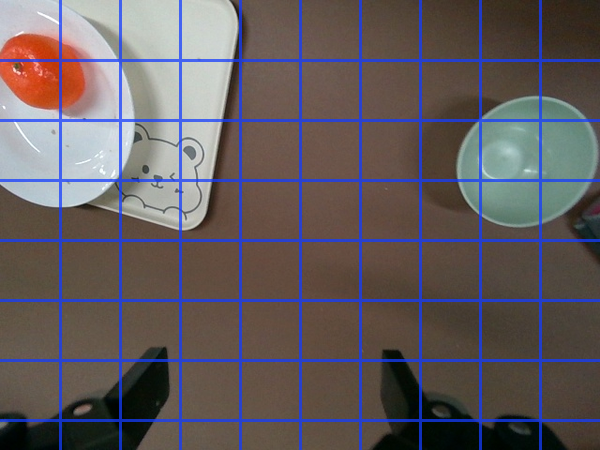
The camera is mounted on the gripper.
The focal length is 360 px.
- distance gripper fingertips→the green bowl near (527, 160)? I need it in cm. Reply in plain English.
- About 34.1 cm straight-line.
